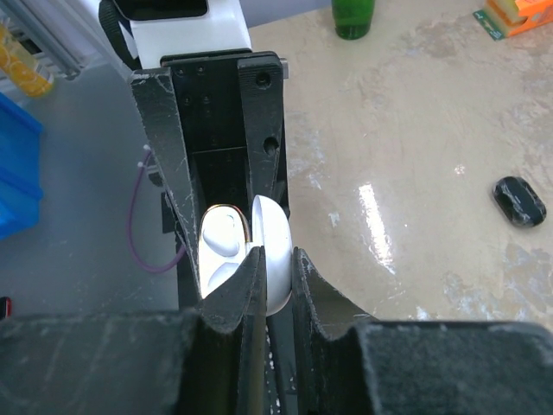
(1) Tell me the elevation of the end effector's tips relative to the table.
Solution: 28.0 centimeters.
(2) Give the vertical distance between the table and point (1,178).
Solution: 7.7 centimeters.
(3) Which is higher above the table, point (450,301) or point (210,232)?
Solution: Point (210,232).
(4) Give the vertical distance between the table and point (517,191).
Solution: 2.6 centimeters.
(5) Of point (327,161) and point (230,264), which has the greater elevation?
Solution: Point (230,264).
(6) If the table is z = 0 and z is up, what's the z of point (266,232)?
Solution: 29.1 centimeters.
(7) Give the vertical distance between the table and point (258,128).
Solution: 28.4 centimeters.
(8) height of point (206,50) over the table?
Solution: 30.2 centimeters.
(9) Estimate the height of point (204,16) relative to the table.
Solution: 31.3 centimeters.
